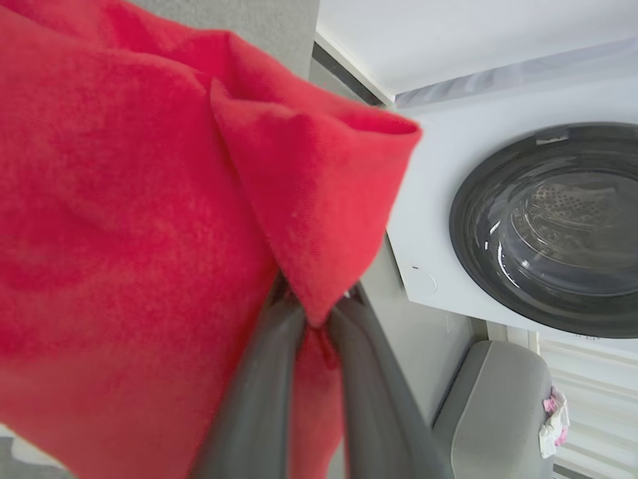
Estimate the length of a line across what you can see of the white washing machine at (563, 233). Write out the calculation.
Real size ≈ 53.8 cm
Edge pixels: (563, 54), (563, 335)
Size in pixels = 335 − 54 = 281 px
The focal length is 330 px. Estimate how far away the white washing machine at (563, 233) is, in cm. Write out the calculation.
Distance from the camera = focal length × real size / size in pixels = 330 × 53.8 / 281 = 63.2 cm
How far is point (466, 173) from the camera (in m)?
0.66
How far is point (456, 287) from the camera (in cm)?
81.3
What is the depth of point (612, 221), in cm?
55.9
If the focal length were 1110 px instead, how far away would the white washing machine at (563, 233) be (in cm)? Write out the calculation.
Distance from the camera = focal length × real size / size in pixels = 1110 × 53.8 / 281 = 212.5 cm
